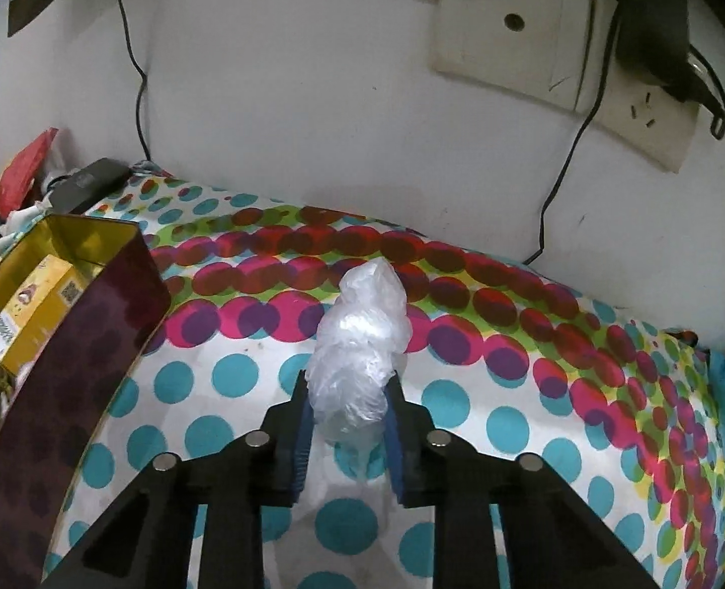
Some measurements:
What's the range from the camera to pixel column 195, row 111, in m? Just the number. 0.215
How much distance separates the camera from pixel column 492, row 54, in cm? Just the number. 12.1
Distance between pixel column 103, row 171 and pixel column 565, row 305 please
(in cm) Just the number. 49.9
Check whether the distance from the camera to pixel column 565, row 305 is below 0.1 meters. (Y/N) N
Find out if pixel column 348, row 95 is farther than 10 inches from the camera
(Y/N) N
